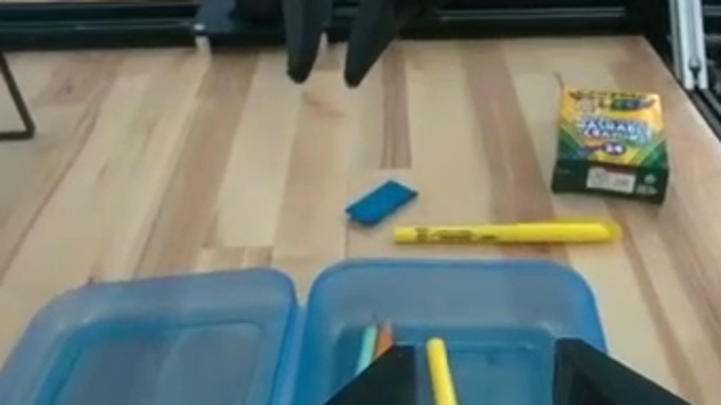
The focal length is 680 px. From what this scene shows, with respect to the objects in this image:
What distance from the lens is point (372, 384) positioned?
3.42 inches

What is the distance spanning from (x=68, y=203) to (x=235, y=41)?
24.5 centimetres

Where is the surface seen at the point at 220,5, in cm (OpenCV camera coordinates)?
(-13.2, -18.7, 68.1)

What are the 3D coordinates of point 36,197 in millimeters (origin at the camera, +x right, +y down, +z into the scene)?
(-218, -3, 482)

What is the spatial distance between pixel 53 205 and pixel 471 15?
405mm

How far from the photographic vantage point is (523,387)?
12.91 inches

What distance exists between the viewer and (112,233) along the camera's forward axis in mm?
445

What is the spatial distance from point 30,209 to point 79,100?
14.9 centimetres

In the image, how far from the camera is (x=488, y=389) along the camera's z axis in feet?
1.078

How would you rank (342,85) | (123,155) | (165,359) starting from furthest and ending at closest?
(342,85) → (123,155) → (165,359)

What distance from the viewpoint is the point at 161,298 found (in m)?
0.370

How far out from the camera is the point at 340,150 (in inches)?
20.02

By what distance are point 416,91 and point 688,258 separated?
0.267m

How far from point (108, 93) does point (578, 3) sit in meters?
0.446

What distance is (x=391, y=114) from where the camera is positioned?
54.9 cm

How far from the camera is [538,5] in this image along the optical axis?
0.675m

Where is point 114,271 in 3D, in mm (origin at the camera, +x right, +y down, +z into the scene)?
(-144, 41, 415)

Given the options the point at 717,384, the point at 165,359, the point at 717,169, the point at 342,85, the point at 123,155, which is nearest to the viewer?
the point at 717,384

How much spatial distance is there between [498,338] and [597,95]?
0.228 metres

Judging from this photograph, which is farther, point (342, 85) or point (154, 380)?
point (342, 85)

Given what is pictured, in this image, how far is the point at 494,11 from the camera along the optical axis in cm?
66.6

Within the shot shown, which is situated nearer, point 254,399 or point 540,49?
point 254,399

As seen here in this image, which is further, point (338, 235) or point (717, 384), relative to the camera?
point (338, 235)
